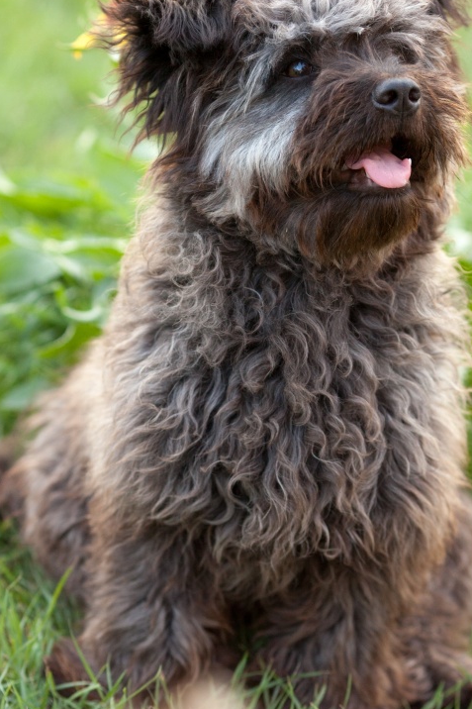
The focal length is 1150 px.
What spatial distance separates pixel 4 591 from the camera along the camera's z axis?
10.4 ft

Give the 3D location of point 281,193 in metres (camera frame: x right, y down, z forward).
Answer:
(0.10, -0.36, 2.61)

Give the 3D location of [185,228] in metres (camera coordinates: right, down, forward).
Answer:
(-0.12, -0.30, 2.78)

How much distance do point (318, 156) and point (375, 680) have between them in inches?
53.4

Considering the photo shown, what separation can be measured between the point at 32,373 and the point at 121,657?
1.39 metres

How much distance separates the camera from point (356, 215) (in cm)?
257

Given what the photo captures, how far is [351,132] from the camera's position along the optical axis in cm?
255

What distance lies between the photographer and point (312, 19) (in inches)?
106

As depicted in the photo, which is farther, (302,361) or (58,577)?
(58,577)

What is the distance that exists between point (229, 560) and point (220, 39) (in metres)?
1.24

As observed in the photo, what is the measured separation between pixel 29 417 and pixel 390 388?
146 cm

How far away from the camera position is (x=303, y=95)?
105 inches

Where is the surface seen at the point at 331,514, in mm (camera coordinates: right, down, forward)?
(229, 381, 2723)

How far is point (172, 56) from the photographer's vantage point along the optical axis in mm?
2716

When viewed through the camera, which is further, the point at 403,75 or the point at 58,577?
the point at 58,577

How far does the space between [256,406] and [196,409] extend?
0.15 m

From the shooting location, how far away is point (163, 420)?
2.70 m

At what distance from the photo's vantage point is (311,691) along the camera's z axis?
2938 millimetres

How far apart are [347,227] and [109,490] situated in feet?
2.81

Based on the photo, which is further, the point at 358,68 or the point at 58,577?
the point at 58,577

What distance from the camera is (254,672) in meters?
2.99
